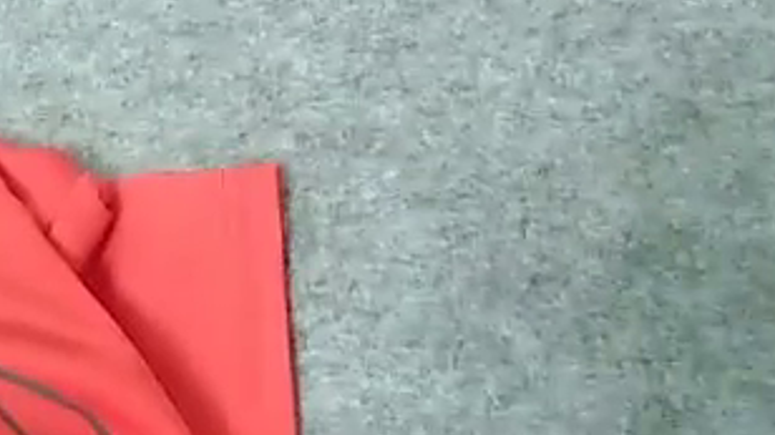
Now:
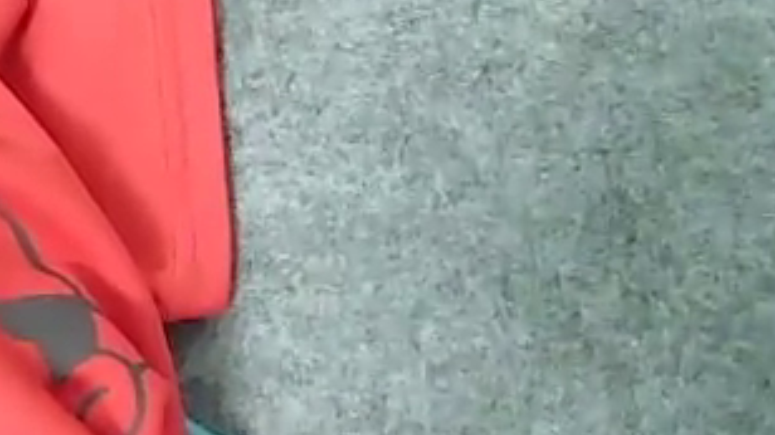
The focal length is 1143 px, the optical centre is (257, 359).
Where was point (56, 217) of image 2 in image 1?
[136, 417]
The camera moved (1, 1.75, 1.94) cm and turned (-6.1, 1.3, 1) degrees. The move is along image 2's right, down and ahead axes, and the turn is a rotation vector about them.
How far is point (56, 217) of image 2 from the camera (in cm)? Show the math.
Match in image 1: (136, 417)
Lens distortion: small
Corrected for the turn = (136, 417) rotated by (6.1, -1.3, -1) degrees = (110, 298)
Shift in y = 298 − 217 = 81 px
Pixels from centre = 298 − 359 = -61 px
Depth = (focal length × move down − pixels from centre × move ahead) ÷ shift = (1143 × 1.75 − (-61) × 1.94) ÷ 81 = (2000.25 − (-118.34)) ÷ 81 = 2118.59 ÷ 81 = 26.2 cm
